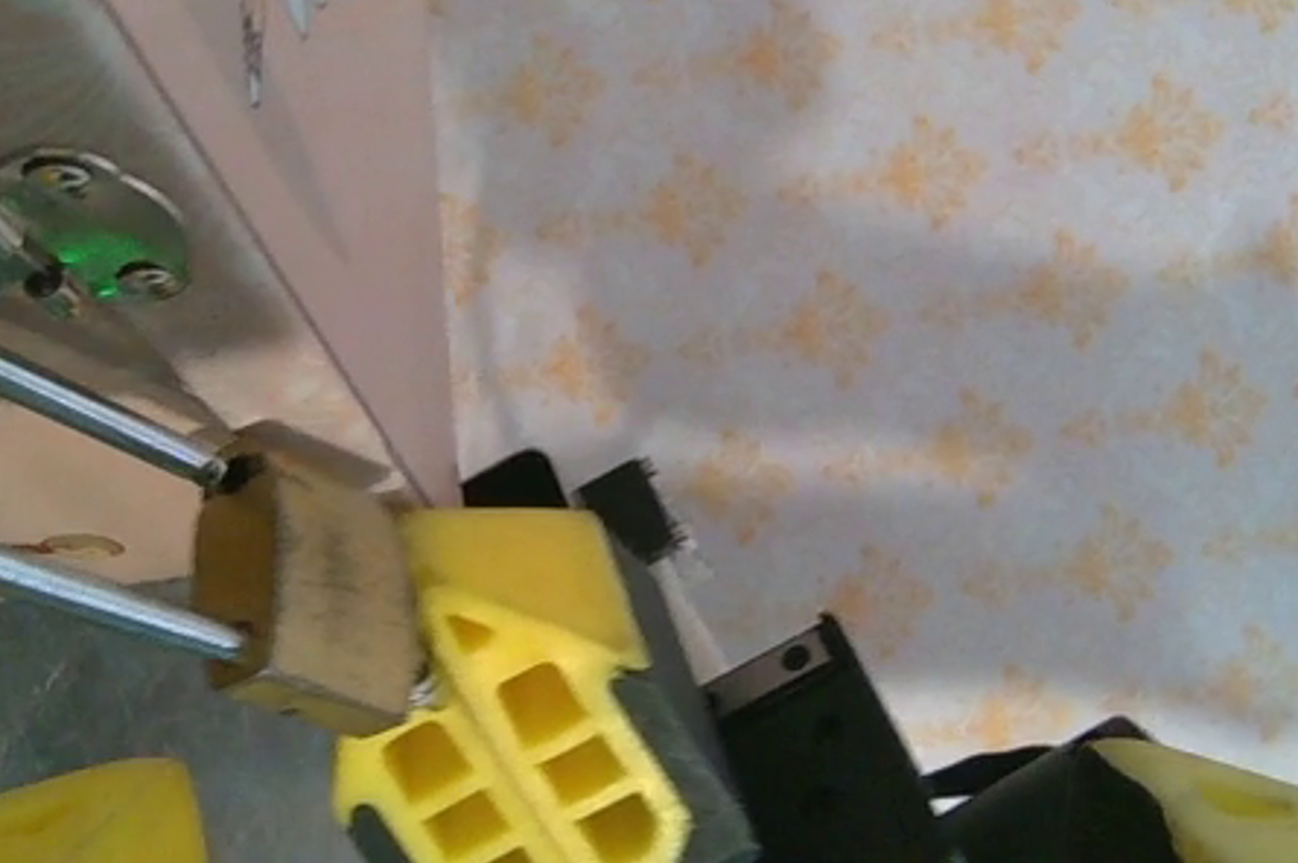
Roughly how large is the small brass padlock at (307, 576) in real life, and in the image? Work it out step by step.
Physical size ≈ 2.8 cm
Edge pixels: (307, 456), (307, 718)
Apparent size = 718 − 456 = 262 px
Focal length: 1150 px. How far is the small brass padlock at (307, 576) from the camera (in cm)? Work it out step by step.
Depth = focal length × physical size ÷ apparent size = 1150 × 2.8 ÷ 262 = 12.3 cm
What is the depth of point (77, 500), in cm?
15.3
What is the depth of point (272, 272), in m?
0.11
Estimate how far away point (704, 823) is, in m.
0.16
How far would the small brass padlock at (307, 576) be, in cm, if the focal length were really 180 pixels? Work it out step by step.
Depth = focal length × physical size ÷ apparent size = 180 × 2.8 ÷ 262 = 1.9 cm
